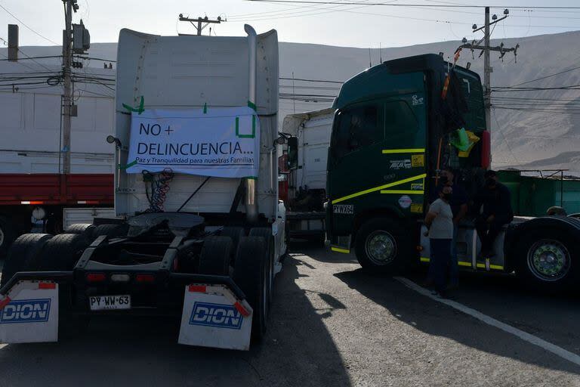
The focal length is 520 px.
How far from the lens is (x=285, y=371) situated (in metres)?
4.53

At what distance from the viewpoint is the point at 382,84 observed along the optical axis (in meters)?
9.08

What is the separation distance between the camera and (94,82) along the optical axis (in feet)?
112

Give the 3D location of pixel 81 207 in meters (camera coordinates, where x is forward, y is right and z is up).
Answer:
(13.95, -5.56, -0.37)

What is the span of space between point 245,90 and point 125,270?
377 cm

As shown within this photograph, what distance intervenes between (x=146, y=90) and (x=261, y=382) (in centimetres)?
480

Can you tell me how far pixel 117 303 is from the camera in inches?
180

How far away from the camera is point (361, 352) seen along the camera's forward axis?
5082 mm

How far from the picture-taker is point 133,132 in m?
7.37

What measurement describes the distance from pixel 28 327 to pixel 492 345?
4375 mm

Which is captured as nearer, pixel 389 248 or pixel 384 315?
pixel 384 315

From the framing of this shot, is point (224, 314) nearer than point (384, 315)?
Yes

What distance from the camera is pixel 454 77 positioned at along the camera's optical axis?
29.4 ft

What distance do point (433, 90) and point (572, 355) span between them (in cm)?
492

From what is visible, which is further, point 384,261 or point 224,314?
point 384,261

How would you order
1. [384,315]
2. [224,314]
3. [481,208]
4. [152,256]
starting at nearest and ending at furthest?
[224,314] → [152,256] → [384,315] → [481,208]

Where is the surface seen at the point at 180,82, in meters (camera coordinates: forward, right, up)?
(7.55, -1.58, 1.61)

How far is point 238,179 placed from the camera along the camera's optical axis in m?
7.45

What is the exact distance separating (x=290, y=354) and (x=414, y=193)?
4384 mm

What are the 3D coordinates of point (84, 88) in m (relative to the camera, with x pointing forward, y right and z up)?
(34.75, -13.67, 6.97)

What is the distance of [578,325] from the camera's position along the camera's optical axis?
5988mm

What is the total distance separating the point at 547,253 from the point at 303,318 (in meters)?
3.71

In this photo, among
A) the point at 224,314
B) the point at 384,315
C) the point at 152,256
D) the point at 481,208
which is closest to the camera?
the point at 224,314
